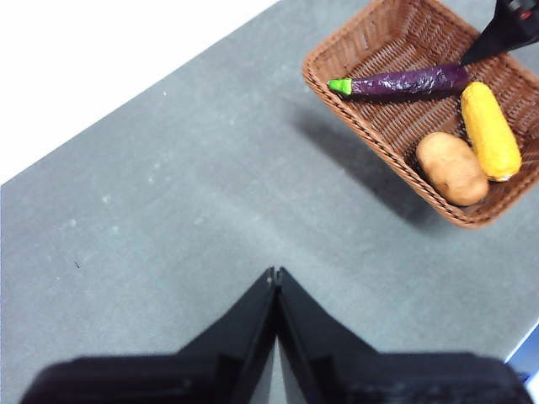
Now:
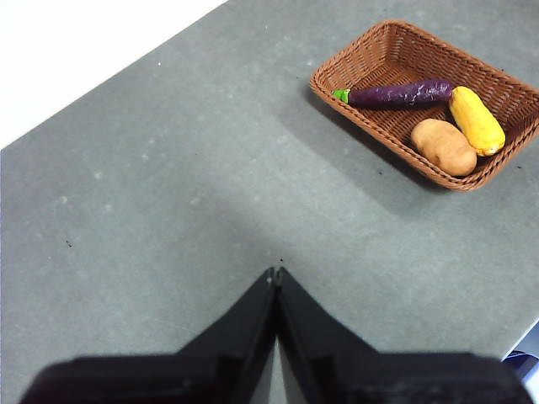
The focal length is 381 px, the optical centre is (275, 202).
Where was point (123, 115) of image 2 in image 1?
[130, 142]
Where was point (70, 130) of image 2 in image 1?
[79, 156]
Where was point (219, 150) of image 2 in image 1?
[221, 172]
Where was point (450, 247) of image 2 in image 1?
[445, 261]
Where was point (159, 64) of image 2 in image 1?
[165, 94]
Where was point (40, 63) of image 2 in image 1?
[52, 94]
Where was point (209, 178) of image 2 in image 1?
[212, 199]
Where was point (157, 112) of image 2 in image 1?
[163, 138]
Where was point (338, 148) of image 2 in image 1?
[335, 168]
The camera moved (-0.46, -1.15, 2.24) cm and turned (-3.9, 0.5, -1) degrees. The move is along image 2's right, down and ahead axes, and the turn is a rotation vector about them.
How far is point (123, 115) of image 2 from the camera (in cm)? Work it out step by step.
In image 1: (130, 142)
Lens distortion: small
Without the rotation = (130, 142) rotated by (3.9, -0.5, 1) degrees = (126, 112)
Parallax in x = 126 - 123 = 3 px, too small to triangulate
Estimated depth ≈ 69.8 cm
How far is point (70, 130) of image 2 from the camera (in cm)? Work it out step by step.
In image 1: (79, 156)
Lens distortion: small
Without the rotation = (79, 156) rotated by (3.9, -0.5, 1) degrees = (74, 126)
Parallax in x = 74 - 70 = 4 px, too small to triangulate
Estimated depth ≈ 70.1 cm
